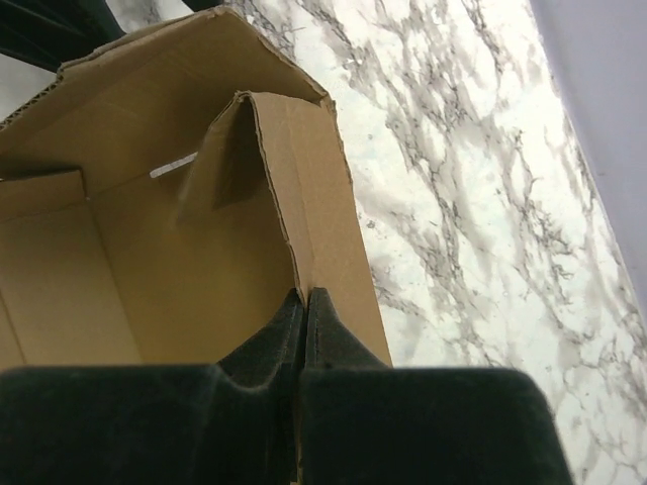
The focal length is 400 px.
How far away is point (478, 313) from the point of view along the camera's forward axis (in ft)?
1.259

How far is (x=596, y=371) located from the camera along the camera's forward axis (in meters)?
0.454

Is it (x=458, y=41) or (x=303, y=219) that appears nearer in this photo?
(x=303, y=219)

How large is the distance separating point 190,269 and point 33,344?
10.3cm

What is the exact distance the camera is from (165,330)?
0.254 metres

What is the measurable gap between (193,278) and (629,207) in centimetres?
48.5

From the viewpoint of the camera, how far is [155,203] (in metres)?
0.237

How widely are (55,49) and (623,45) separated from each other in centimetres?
47.7

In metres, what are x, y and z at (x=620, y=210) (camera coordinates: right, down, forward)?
(0.346, -0.041, 0.462)

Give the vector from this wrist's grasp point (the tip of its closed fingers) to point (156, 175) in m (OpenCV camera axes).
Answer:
(-0.093, -0.060, 0.080)

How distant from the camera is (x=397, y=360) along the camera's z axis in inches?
13.63

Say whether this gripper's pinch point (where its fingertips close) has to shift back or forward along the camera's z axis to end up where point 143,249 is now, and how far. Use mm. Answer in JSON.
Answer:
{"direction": "forward", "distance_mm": 102}

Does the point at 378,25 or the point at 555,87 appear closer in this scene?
the point at 378,25

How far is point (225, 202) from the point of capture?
0.694 ft

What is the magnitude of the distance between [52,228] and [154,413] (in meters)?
0.261

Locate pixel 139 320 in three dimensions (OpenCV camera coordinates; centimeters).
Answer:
(-12.4, 5.0, 26.1)

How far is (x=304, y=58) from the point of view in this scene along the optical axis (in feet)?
1.037

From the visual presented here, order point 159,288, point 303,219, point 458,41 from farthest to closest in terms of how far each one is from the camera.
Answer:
point 458,41, point 159,288, point 303,219

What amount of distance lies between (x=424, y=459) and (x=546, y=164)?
47.2 cm

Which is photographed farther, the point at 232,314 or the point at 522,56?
the point at 522,56

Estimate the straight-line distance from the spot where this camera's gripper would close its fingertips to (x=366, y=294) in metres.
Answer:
0.028

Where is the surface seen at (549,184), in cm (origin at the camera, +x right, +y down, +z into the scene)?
(24.3, -6.6, 42.8)

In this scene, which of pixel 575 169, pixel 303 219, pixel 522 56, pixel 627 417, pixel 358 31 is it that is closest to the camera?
pixel 303 219

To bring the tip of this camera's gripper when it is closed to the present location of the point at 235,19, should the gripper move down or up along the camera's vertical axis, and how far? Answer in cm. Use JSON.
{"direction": "up", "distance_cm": 9.0}

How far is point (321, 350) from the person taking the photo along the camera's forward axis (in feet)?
0.284

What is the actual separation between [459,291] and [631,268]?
0.270 meters

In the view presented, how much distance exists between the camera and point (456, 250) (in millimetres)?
374
